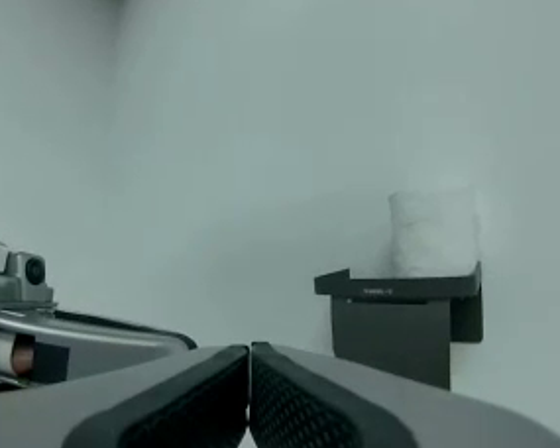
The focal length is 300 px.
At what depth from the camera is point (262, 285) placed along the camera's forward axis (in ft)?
1.761

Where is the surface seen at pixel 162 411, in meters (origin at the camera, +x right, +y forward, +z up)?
(-0.028, 0.065, -0.048)

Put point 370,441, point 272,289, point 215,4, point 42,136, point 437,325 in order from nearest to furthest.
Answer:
point 370,441, point 437,325, point 272,289, point 215,4, point 42,136

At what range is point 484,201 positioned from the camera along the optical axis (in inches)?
12.57

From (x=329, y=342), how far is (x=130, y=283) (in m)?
0.712

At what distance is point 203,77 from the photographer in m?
0.667

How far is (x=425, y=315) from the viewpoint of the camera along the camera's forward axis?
27.5cm

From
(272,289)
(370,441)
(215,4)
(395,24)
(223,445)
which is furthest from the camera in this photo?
(215,4)

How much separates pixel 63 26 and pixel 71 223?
91.1cm

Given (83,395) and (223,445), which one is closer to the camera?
(83,395)

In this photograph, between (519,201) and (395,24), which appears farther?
(395,24)

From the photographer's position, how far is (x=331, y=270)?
0.449 meters

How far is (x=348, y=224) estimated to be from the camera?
1.415ft

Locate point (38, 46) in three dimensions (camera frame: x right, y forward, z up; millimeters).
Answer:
(-1005, 875, 733)

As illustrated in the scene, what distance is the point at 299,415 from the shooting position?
78mm

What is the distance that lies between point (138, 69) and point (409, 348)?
115.0cm

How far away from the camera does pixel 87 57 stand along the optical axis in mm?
1047

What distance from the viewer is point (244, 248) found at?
56.6cm

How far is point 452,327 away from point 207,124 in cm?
60.6

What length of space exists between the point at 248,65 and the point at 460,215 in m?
0.500

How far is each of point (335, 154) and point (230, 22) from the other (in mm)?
449

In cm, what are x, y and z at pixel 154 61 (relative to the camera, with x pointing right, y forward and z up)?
(-41.6, 85.1, 54.1)

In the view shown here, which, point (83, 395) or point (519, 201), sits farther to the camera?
point (519, 201)
